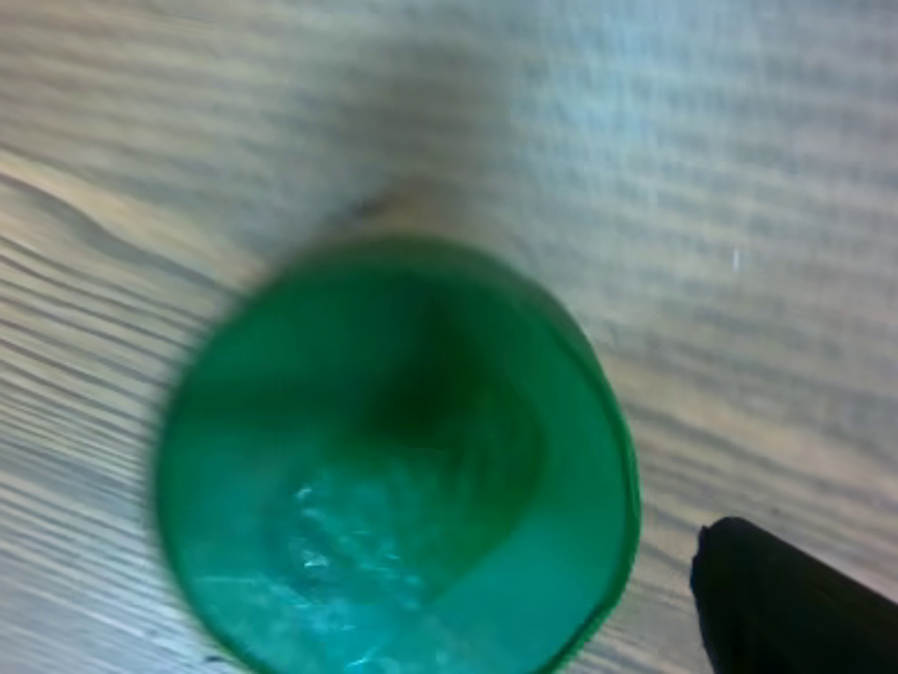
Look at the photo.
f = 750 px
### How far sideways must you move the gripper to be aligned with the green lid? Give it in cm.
0.6 to the right

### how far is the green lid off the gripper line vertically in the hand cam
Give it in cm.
0.7 up

